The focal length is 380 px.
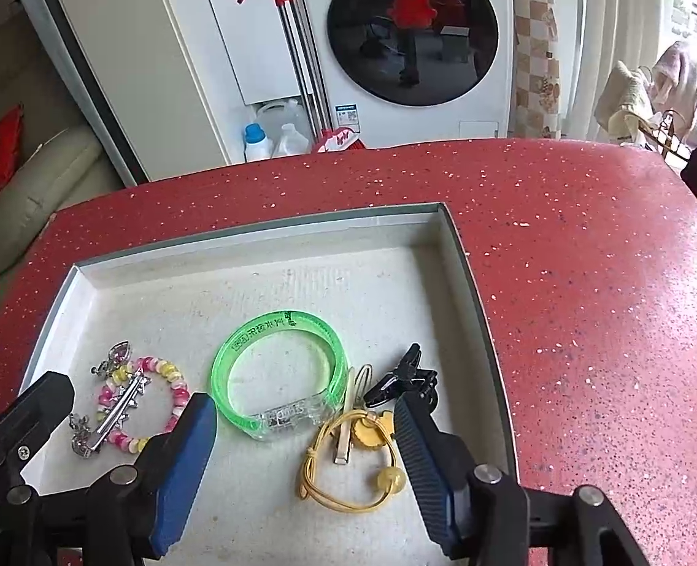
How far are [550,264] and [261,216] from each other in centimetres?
22.7

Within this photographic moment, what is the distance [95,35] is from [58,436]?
0.899 meters

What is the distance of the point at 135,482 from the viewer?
6.4cm

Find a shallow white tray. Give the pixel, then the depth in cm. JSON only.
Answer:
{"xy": [473, 305], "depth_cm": 18.8}

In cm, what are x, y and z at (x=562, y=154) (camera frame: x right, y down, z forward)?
(21.6, -12.9, 31.8)

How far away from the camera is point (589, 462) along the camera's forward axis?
0.153 m

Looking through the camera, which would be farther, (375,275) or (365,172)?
(365,172)

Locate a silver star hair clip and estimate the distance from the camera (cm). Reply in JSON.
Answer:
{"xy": [118, 409], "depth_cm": 18.9}

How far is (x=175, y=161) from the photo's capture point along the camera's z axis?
92.0 centimetres

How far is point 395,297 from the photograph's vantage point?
232mm

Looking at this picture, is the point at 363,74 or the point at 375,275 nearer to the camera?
the point at 375,275

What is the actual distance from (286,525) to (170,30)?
0.907 metres

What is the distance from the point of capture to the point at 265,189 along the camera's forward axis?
1.087 ft

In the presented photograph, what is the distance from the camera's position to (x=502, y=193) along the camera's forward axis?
0.288 meters

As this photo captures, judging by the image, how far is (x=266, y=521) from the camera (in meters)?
0.153

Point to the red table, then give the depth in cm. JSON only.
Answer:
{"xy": [621, 317], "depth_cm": 20.3}

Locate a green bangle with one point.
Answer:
[280,330]

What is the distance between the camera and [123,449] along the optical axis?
17.7 cm

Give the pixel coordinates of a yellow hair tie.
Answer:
(345, 492)

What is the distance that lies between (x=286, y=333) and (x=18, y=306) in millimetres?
317

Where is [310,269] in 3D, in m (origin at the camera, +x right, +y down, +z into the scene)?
(-0.026, -0.009, 0.255)

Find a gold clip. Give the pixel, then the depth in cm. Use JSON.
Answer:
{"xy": [345, 440], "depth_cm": 17.2}

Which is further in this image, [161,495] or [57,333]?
[57,333]
